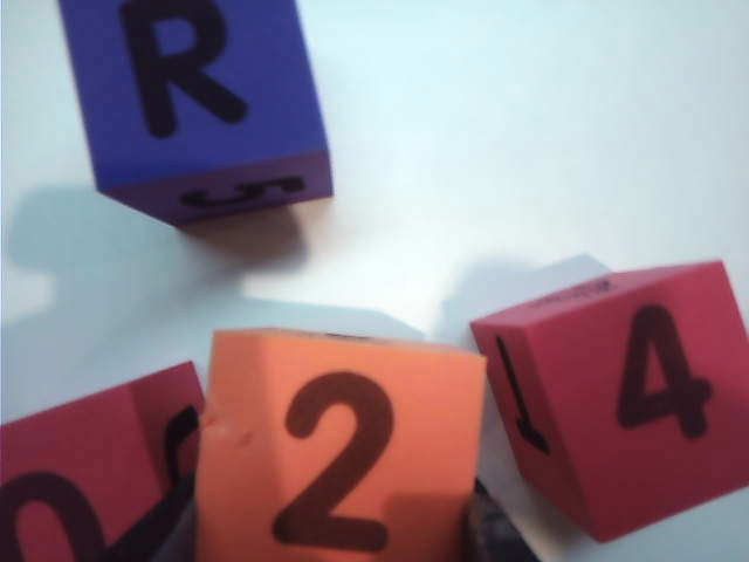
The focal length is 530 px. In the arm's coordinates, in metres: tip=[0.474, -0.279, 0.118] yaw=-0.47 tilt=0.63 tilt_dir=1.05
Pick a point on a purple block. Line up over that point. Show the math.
Purple block: pixel (199, 98)
Spot straight below the gripper: (332, 495)
Error right in the image ≈ -0.032 m
Error up in the image ≈ 0.078 m
Image right, in the arm's axes = (cos(yaw), sin(yaw)) = (cos(-0.47), sin(-0.47)) = (0.892, -0.453)
Image up, in the arm's axes = (-sin(yaw), cos(yaw)) = (0.453, 0.892)
Move = error right × image right + error up × image up = -0.032 × (0.892, -0.453) + 0.078 × (0.453, 0.892) = (0.007, 0.084) m
Goal = tip + move = (0.474, -0.279) + (0.007, 0.084) = (0.481, -0.195) m
Distance to move = √(0.007² + 0.084²) = 0.084 m
Lined up before the move (within 0.02 m)? 0.084 ≥ 0.02, so no
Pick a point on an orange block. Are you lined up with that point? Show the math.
Orange block: pixel (339, 439)
Spot straight below the gripper: (332, 495)
Error right in the image ≈ 0.001 m
Error up in the image ≈ 0.009 m
Image right, in the arm's axes = (cos(yaw), sin(yaw)) = (cos(-0.47), sin(-0.47)) = (0.892, -0.453)
Image up, in the arm's axes = (-sin(yaw), cos(yaw)) = (0.453, 0.892)
Move = error right × image right + error up × image up = 0.001 × (0.892, -0.453) + 0.009 × (0.453, 0.892) = (0.005, 0.008) m
Goal = tip + move = (0.474, -0.279) + (0.005, 0.008) = (0.479, -0.271) m
Distance to move = √(0.005² + 0.008²) = 0.009 m
Lined up (within 0.02 m)? 0.009 < 0.02, so yes
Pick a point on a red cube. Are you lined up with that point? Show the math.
Red cube: pixel (620, 371)
Spot straight below the gripper: (332, 495)
Error right in the image ≈ 0.063 m
Error up in the image ≈ 0.022 m
Image right, in the arm's axes = (cos(yaw), sin(yaw)) = (cos(-0.47), sin(-0.47)) = (0.892, -0.453)
Image up, in the arm's axes = (-sin(yaw), cos(yaw)) = (0.453, 0.892)
Move = error right × image right + error up × image up = 0.063 × (0.892, -0.453) + 0.022 × (0.453, 0.892) = (0.066, -0.009) m
Goal = tip + move = (0.474, -0.279) + (0.066, -0.009) = (0.540, -0.288) m
Distance to move = √(0.066² + (-0.009)²) = 0.067 m
Lined up (within 0.02 m)? 0.067 ≥ 0.02, so no
